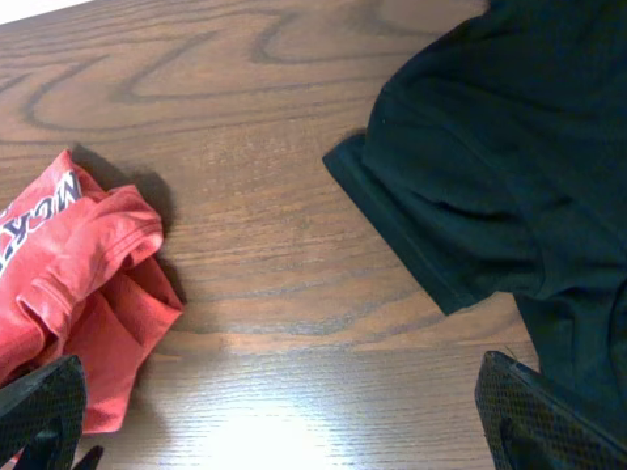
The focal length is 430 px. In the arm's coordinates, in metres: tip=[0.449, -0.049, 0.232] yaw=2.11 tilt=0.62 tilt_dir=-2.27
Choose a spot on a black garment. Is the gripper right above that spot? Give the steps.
Black garment: pixel (519, 173)
Spot straight below the gripper: (349, 326)
Offset right in the image: about 0.121 m
Offset up in the image: about 0.109 m
Image right, in the arm's axes = (cos(yaw), sin(yaw)) = (cos(2.11), sin(2.11)) = (-0.513, 0.858)
Image up, in the arm's axes = (-sin(yaw), cos(yaw)) = (-0.858, -0.513)
Move = offset right * image right + offset up * image up = 0.121 * (-0.513, 0.858) + 0.109 * (-0.858, -0.513) = (-0.156, 0.048) m
Target = tip + move = (0.449, -0.049) + (-0.156, 0.048) = (0.293, -0.001) m
Distance to move = sqrt((-0.156)^2 + 0.048^2) = 0.163 m
Lined up (within 0.02 m)? 0.163 >= 0.02, so no
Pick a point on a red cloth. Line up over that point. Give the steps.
Red cloth: pixel (47, 288)
Spot straight below the gripper: (349, 326)
Offset right in the image: about -0.196 m
Offset up in the image: about 0.025 m
Image right, in the arm's axes = (cos(yaw), sin(yaw)) = (cos(2.11), sin(2.11)) = (-0.513, 0.858)
Image up, in the arm's axes = (-sin(yaw), cos(yaw)) = (-0.858, -0.513)
Move = offset right * image right + offset up * image up = -0.196 * (-0.513, 0.858) + 0.025 * (-0.858, -0.513) = (0.079, -0.181) m
Target = tip + move = (0.449, -0.049) + (0.079, -0.181) = (0.528, -0.230) m
Distance to move = sqrt(0.079^2 + (-0.181)^2) = 0.197 m
Lined up to begin with (within 0.02 m)? 0.197 >= 0.02, so no
